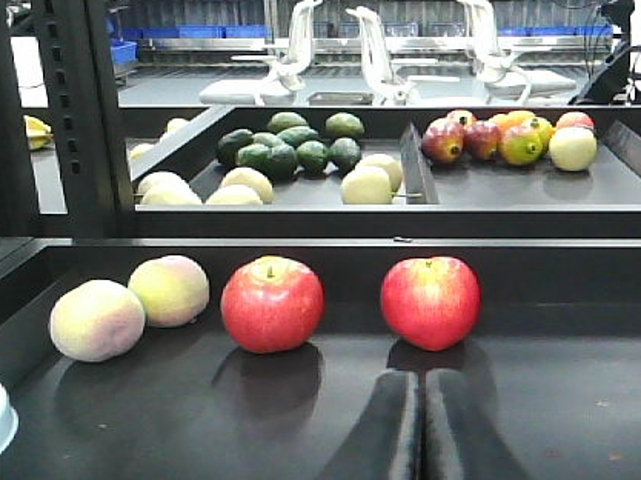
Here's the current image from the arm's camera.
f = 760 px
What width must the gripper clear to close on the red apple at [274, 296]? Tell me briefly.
The real width of the red apple at [274, 296] is roughly 0.096 metres.
